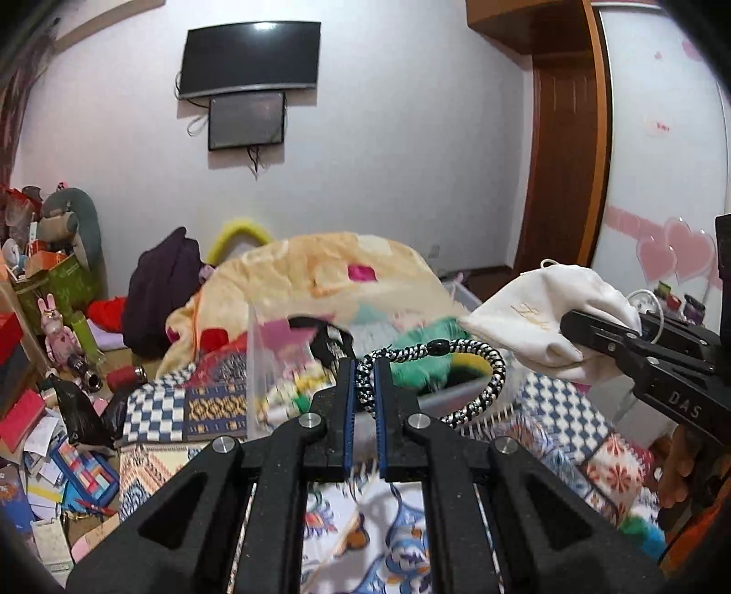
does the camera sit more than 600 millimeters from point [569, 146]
Yes.
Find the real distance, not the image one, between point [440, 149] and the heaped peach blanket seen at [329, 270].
Measured in 3D, the distance from point [440, 149] to the heaped peach blanket seen at [329, 270] is 1365 millimeters.
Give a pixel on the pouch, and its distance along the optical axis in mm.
[539, 315], 147 millimeters
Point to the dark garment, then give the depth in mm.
[160, 293], 635 millimeters
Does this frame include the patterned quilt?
Yes.
